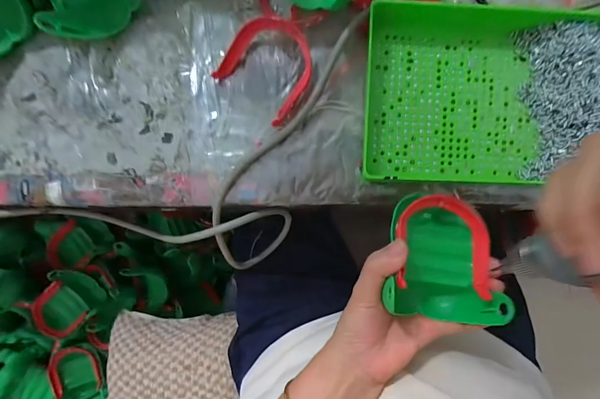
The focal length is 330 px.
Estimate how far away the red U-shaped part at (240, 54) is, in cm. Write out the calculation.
Opposite edges: (236, 35), (305, 92)
Real size ≈ 8.0 cm
Size in pixels = sqrt((305 - 236)^2 + (92 - 35)^2) = 89 px
Distance from the camera = focal length * real size / size in pixels = 330 * 8.0 / 89 = 29.7 cm
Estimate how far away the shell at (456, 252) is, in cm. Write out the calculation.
Opposite edges: (383, 303), (514, 304)
Real size ≈ 10.1 cm
Size in pixels = sqrt((514 - 383)^2 + (304 - 303)^2) = 131 px
Distance from the camera = focal length * real size / size in pixels = 330 * 10.1 / 131 = 25.4 cm
